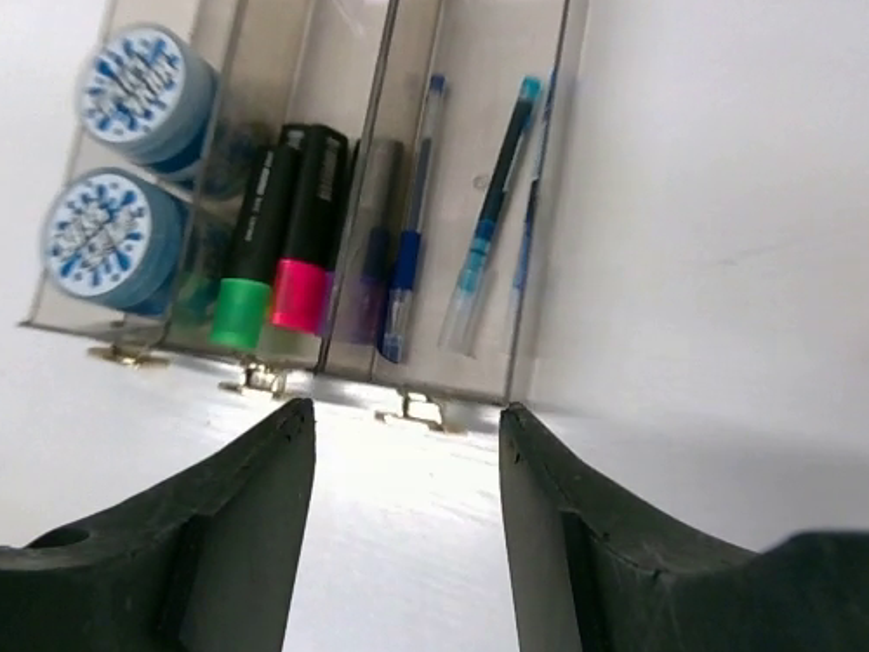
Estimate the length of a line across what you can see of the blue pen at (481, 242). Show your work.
Actual span ≈ 14.1 cm
Edge pixels: (453, 349), (527, 77)
Span in pixels = √((527 - 453)² + (349 - 77)²) = 282 px
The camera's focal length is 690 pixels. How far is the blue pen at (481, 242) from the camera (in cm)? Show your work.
Distance = focal length × actual span / span in pixels = 690 × 14.1 / 282 = 34.5 cm
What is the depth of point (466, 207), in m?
0.344
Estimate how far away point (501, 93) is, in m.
0.350
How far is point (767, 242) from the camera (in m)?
0.303
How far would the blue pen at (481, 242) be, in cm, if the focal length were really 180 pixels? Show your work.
Distance = focal length × actual span / span in pixels = 180 × 14.1 / 282 = 9.0 cm
